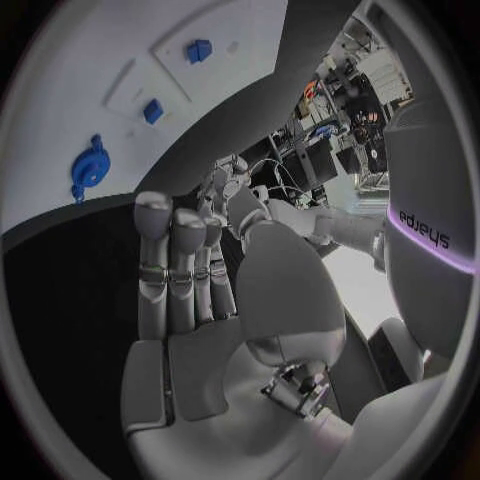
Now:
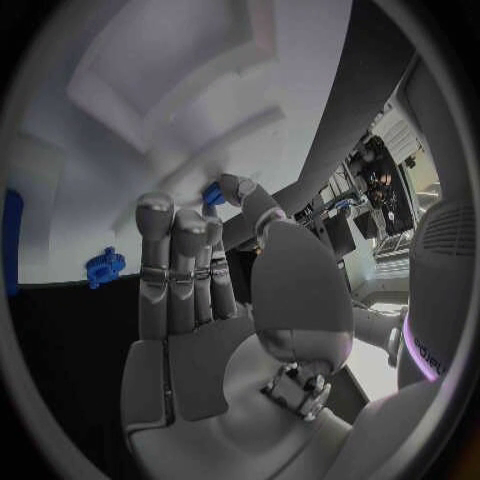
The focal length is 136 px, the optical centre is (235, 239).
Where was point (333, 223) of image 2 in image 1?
[315, 150]
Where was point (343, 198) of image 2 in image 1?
[324, 125]
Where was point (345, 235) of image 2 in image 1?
[327, 162]
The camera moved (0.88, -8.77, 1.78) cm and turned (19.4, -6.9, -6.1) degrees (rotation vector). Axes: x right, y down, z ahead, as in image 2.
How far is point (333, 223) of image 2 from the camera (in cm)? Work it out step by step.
In image 1: (315, 150)
Lens distortion: too large to triangulate
Estimated depth ≈ 96.6 cm
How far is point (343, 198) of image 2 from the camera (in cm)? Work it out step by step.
In image 1: (324, 125)
Lens distortion: too large to triangulate
Estimated depth ≈ 79.9 cm
